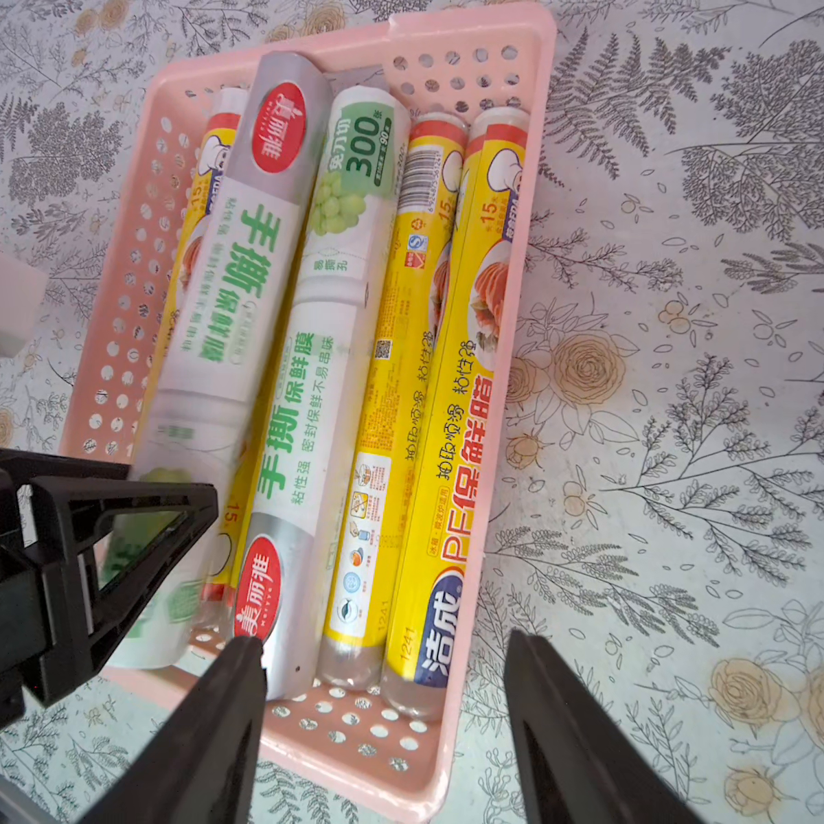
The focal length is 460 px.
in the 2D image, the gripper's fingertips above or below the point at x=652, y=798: above
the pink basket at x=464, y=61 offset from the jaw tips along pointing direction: 237 millimeters
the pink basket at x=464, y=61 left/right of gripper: right
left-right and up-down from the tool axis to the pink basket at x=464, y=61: right 43 millimeters, then up 131 millimeters
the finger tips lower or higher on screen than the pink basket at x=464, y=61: lower
